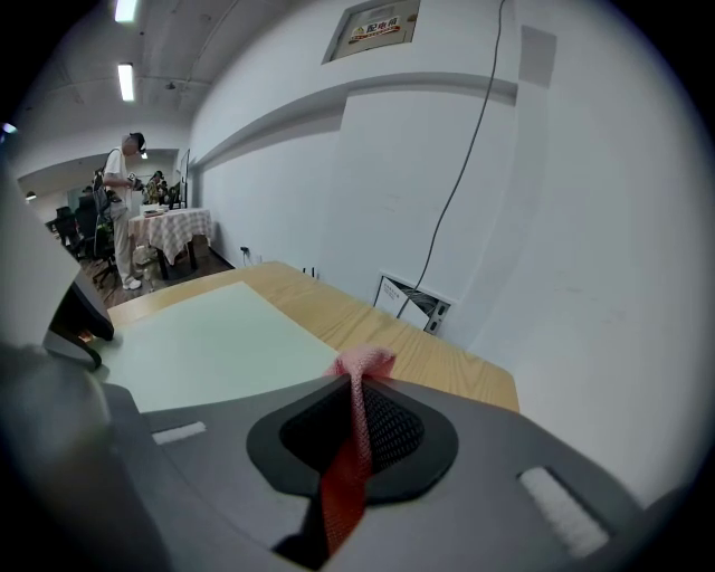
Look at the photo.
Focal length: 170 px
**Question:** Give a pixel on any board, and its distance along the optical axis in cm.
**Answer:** x=212, y=346, 11.1 centimeters

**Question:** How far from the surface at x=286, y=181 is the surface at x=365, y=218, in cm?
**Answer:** A string stretched from the surface at x=365, y=218 to the surface at x=286, y=181 would measure 72.2 centimeters.

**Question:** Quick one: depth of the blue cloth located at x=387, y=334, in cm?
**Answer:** I don't see a blue cloth.

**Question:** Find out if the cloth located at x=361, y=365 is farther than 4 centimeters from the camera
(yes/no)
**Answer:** Yes.

